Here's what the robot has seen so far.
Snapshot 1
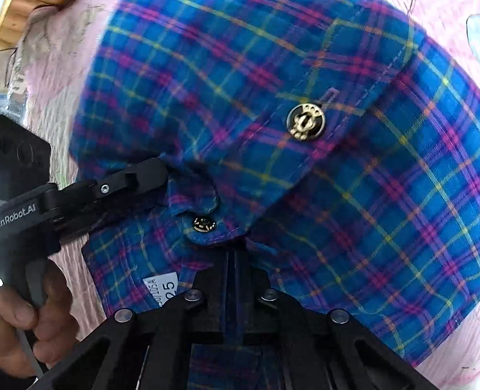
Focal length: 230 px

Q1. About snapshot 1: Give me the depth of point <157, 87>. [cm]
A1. 12.4

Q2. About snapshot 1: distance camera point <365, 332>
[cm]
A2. 5.8

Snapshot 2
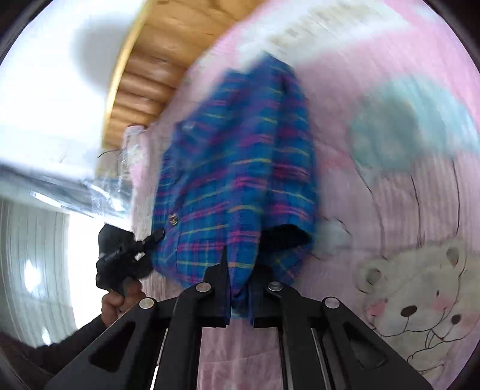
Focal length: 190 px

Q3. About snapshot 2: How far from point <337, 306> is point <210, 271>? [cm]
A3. 6.7

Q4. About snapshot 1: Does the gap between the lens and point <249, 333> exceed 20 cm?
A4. No.

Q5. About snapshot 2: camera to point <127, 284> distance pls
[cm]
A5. 21.3

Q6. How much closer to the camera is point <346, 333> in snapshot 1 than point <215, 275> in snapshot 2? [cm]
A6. 3.2

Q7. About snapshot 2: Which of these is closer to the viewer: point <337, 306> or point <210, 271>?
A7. point <337, 306>

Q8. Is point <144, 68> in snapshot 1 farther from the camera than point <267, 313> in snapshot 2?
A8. Yes.

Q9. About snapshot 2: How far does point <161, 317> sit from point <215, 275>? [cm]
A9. 3.7

